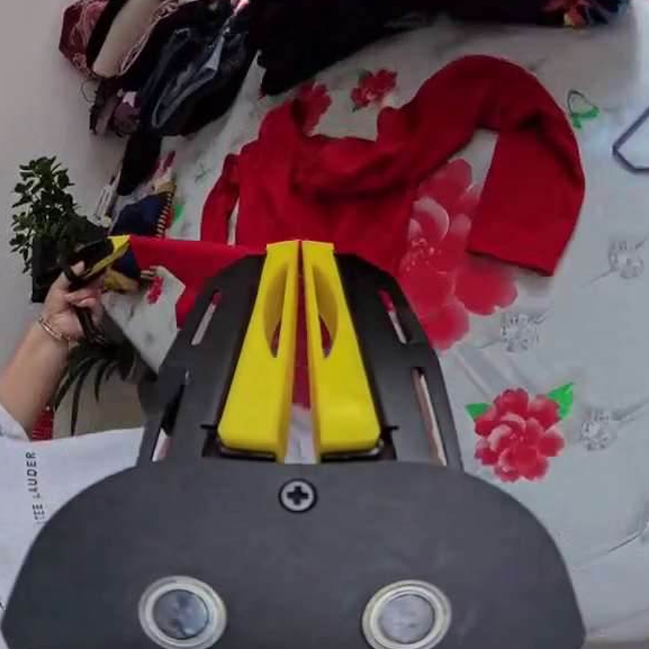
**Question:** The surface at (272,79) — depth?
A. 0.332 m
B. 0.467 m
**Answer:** B.

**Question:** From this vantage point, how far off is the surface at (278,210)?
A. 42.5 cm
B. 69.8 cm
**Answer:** A.

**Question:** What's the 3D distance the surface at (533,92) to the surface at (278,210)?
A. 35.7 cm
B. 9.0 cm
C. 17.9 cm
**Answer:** A.

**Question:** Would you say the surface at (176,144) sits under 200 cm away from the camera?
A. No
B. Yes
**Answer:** B.

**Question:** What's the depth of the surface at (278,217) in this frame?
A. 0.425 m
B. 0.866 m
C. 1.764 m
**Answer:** A.

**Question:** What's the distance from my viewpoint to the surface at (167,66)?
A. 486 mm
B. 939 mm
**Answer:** A.

